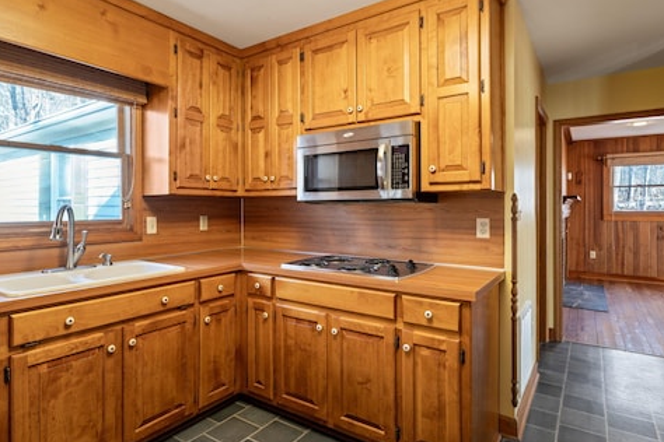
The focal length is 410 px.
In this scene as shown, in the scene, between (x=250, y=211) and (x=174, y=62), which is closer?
(x=174, y=62)

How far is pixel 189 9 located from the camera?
7.65 feet

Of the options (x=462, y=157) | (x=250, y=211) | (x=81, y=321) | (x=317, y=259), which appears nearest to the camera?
(x=81, y=321)

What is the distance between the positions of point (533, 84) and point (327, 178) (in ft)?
5.51

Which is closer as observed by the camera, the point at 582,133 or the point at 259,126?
the point at 259,126

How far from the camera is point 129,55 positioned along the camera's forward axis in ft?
7.28

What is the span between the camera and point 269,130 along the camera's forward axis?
111 inches

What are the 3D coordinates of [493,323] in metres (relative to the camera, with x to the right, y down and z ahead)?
(0.83, 0.53, 2.16)

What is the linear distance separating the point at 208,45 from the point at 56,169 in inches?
49.3

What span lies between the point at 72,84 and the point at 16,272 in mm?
1042

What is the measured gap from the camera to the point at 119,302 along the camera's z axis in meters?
1.87

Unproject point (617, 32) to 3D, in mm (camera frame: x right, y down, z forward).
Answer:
(1884, -1255, 2743)

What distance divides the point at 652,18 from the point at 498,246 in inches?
69.6

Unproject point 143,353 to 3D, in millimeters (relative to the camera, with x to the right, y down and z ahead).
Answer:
(-936, 652, 1987)

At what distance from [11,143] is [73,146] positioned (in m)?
0.34

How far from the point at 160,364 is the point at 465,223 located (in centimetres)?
186

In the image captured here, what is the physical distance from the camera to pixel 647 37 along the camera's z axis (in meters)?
2.82

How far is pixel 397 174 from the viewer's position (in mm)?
2233

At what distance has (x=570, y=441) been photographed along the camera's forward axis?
228 cm

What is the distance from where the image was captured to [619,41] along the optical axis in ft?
9.45

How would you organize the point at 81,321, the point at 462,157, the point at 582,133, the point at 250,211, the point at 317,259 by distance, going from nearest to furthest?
the point at 81,321, the point at 462,157, the point at 317,259, the point at 250,211, the point at 582,133

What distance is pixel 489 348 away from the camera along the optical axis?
207 centimetres

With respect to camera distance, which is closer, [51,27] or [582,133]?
[51,27]
